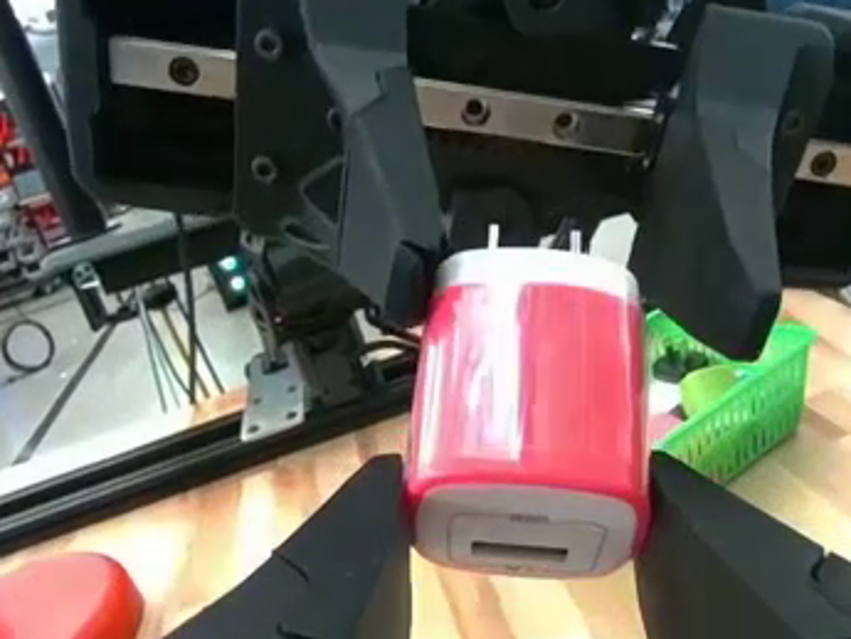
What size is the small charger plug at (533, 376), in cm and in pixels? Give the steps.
Actual size ~ 4.0 cm
Edge pixels: (522, 576), (541, 251)
Size in the image = sqrt((541 - 522)**2 + (576 - 251)**2) = 326 px
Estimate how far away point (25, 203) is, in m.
4.79
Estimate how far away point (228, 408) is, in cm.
69.2
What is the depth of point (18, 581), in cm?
49.0
